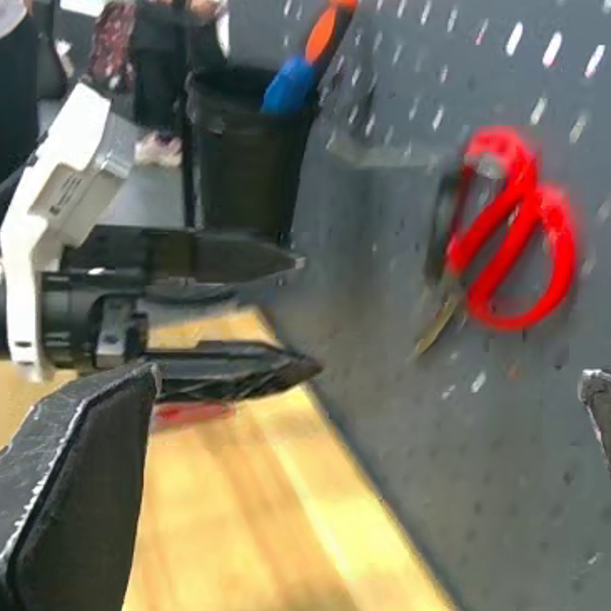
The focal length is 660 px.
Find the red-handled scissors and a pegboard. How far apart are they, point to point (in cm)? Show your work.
Red-handled scissors: at (526, 204), depth ≈ 29.4 cm
Pegboard: at (593, 32), depth ≈ 25.3 cm
Gap in the image plane ≈ 6.2 cm
Depth gap = 29.4 − 25.3 = 4.1 cm
Distance = √(gap in the image plane² + depth gap²) = √(6.2² + 4.1²) = 7.4 cm
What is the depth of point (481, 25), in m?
0.31
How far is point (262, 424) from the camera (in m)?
0.55
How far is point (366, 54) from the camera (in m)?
0.40
